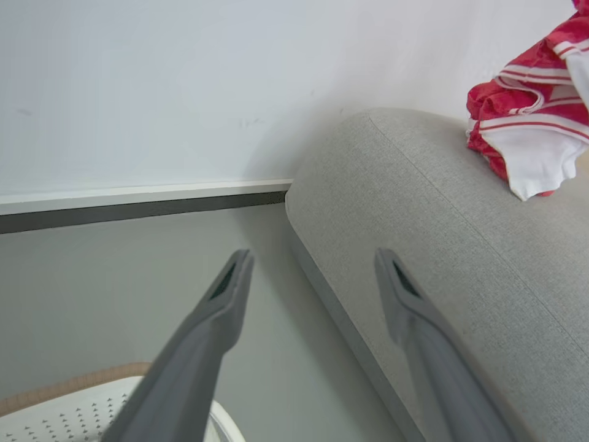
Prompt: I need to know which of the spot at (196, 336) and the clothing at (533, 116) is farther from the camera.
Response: clothing at (533, 116)

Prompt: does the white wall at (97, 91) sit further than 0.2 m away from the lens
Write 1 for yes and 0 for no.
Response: 1

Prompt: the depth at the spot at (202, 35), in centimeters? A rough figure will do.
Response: 38

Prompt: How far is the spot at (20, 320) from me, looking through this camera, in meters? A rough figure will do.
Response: 0.37

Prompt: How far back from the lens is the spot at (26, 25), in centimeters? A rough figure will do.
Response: 29

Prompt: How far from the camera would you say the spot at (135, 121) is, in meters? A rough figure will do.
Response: 0.43

